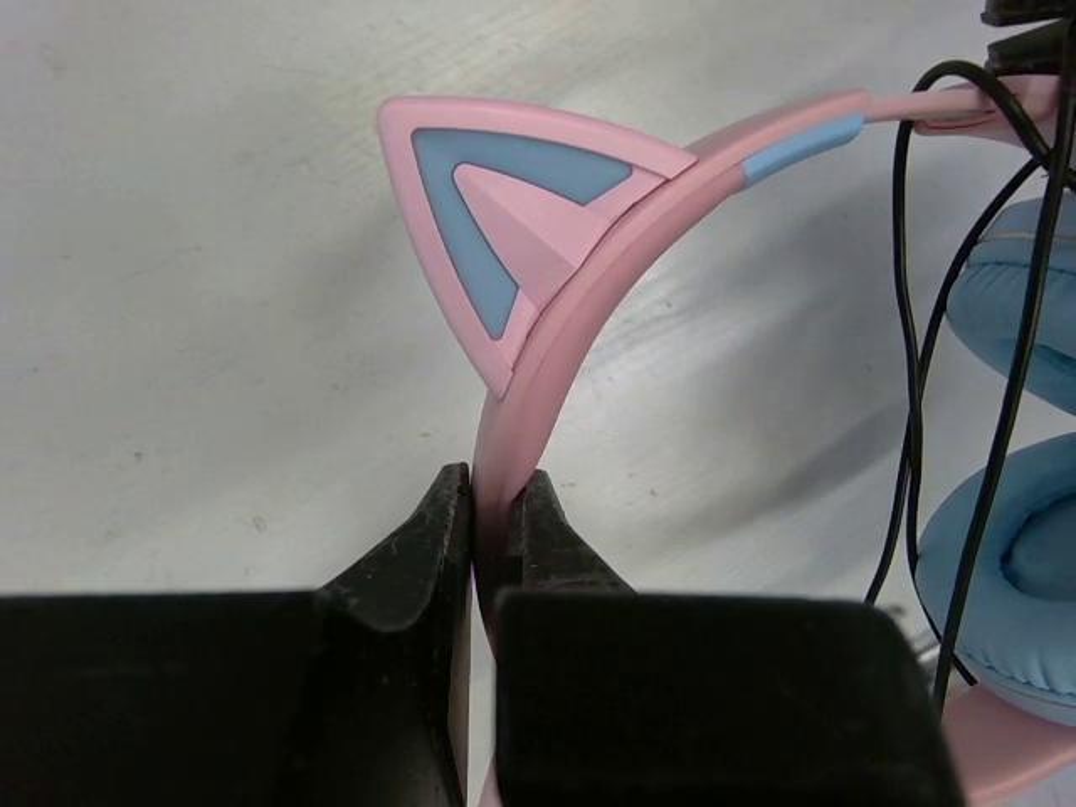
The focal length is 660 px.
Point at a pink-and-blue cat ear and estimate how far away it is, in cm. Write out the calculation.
Location: (510, 189)
Edge pixels: (385, 103), (581, 264)
Size in the image = √((581 − 385)² + (264 − 103)²) = 254 px
True size ≈ 4.0 cm
Distance from the camera = focal length × true size ÷ size in the image = 660 × 4.0 ÷ 254 = 10.4 cm
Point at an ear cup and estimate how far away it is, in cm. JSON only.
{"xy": [987, 293], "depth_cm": 15.6}
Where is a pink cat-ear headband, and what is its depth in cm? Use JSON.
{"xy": [540, 210], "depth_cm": 10.8}
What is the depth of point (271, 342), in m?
0.214
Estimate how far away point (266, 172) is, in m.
0.199
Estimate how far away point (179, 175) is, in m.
0.195
